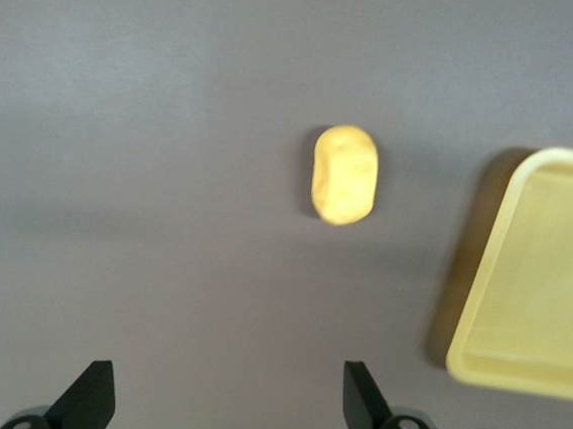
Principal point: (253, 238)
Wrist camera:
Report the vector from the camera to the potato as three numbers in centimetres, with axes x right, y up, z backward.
(8.6, 7.7, -36.4)
